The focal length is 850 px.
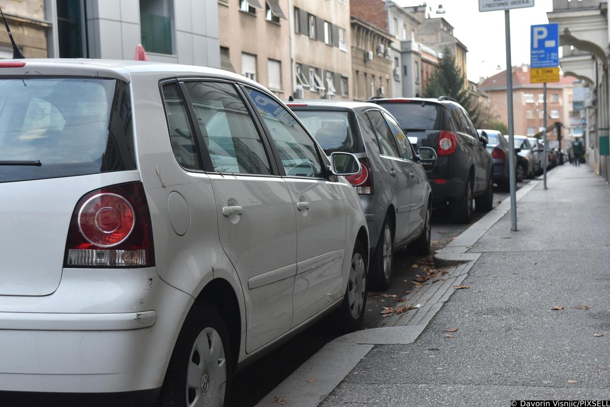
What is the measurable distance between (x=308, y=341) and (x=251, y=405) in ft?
4.62

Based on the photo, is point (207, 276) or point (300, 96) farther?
point (300, 96)

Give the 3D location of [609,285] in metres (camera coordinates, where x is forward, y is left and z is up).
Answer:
(7.14, -2.56, -0.69)

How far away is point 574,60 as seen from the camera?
107ft

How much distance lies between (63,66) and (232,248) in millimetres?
1006

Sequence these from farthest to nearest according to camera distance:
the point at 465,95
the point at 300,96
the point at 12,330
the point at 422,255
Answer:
the point at 465,95, the point at 300,96, the point at 422,255, the point at 12,330

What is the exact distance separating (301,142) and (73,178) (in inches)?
91.3

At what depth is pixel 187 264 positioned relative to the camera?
320cm

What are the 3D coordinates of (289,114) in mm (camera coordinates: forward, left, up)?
(5105, 90, 537)

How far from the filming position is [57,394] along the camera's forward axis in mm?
2902

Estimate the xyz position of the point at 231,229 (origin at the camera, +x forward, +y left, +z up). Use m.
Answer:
(3.61, 0.31, -0.11)

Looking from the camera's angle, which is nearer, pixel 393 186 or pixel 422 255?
pixel 393 186

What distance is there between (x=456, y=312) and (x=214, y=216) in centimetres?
322

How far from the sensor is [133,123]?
3.16m

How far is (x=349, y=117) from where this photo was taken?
763 centimetres

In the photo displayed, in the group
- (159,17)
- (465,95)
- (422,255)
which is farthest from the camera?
(465,95)

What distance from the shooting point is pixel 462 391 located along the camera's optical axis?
4227 millimetres

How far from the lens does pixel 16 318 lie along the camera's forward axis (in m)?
2.90

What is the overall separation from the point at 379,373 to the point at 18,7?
55.8ft

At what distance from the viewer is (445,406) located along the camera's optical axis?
13.1 feet

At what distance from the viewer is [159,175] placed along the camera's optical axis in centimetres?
317

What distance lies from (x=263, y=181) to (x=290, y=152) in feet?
2.49

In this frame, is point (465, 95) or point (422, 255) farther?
point (465, 95)
